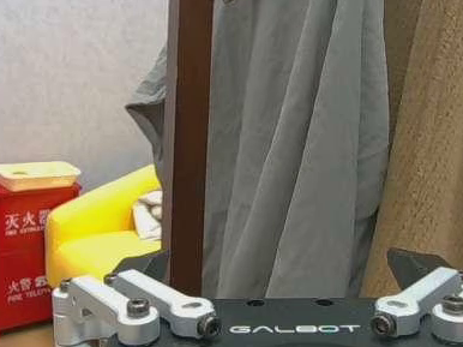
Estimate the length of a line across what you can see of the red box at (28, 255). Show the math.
Physical size ≈ 48.7 cm
Edges: (28, 191), (28, 323)
Apparent size = 323 − 191 = 132 px
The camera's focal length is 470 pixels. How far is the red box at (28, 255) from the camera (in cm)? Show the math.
Distance = focal length × physical size / apparent size = 470 × 48.7 / 132 = 173.4 cm
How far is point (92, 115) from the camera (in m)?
2.127
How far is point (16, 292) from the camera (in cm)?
167.1
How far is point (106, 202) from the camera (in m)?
1.690
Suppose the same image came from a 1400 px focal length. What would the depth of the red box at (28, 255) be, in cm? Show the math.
Distance = focal length × physical size / apparent size = 1400 × 48.7 / 132 = 516.5 cm
